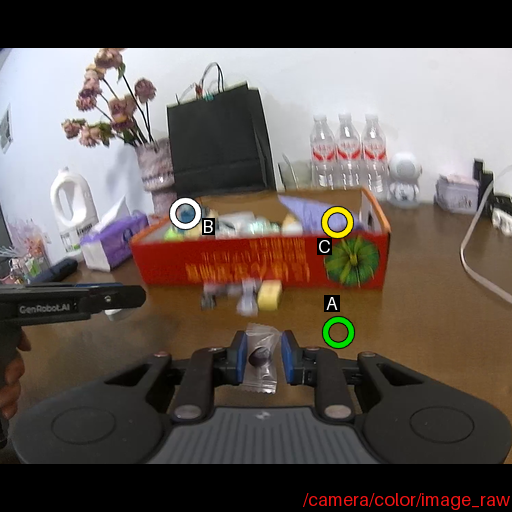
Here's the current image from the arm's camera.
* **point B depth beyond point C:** 7.3 centimetres.
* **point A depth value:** 21.7 centimetres.
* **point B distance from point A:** 25.7 centimetres.
